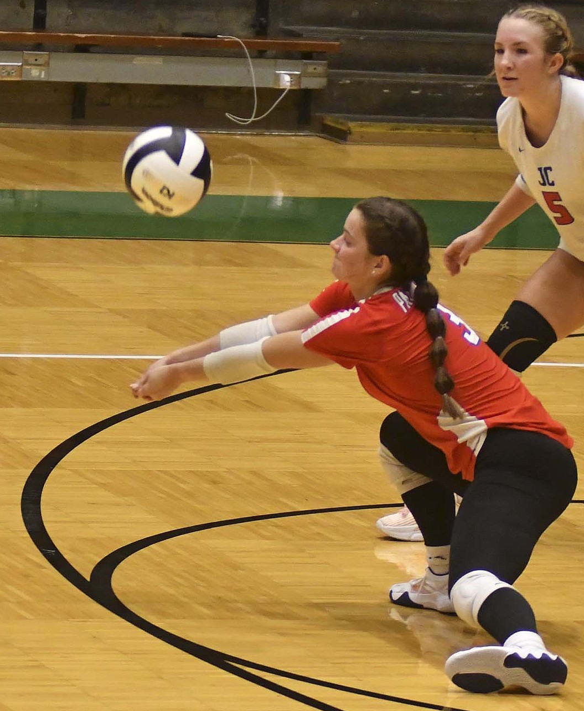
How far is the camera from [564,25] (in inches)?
293

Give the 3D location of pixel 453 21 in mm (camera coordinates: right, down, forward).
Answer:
(1202, -2486, 22144)

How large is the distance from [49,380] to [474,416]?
367 cm

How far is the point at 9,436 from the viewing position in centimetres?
871

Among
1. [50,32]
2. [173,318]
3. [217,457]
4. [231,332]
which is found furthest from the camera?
[50,32]

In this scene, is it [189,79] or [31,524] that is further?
[189,79]

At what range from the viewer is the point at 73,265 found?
42.3 feet

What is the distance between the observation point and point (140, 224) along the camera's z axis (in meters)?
14.9

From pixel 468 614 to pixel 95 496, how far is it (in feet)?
7.10

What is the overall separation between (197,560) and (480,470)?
3.56ft

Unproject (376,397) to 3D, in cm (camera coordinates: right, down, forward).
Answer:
(18, 9, 652)

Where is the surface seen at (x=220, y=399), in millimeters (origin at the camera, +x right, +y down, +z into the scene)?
(-237, 146, 9805)

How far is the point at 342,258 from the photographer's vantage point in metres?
6.33

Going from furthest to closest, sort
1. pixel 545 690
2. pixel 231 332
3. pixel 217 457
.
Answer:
1. pixel 217 457
2. pixel 231 332
3. pixel 545 690

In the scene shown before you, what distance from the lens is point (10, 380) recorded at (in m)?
9.74

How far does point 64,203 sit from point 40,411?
6323 mm

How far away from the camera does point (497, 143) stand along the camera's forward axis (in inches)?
832

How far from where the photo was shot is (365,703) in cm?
569

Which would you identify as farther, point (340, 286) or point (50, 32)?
point (50, 32)

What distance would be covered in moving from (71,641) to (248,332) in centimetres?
102

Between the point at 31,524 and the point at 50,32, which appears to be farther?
the point at 50,32

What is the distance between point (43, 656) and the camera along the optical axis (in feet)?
19.6

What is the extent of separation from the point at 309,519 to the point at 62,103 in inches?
514
